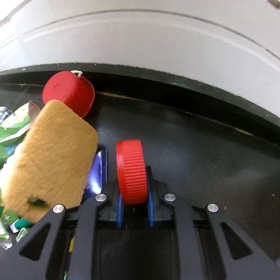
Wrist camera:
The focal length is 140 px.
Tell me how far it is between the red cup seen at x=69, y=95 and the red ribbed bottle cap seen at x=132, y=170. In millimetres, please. 110 mm
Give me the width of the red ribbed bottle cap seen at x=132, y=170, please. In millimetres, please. 18 mm
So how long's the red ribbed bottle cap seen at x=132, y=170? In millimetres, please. 46 mm
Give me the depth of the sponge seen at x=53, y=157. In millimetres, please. 93 mm
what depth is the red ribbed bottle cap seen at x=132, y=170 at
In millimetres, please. 84 mm
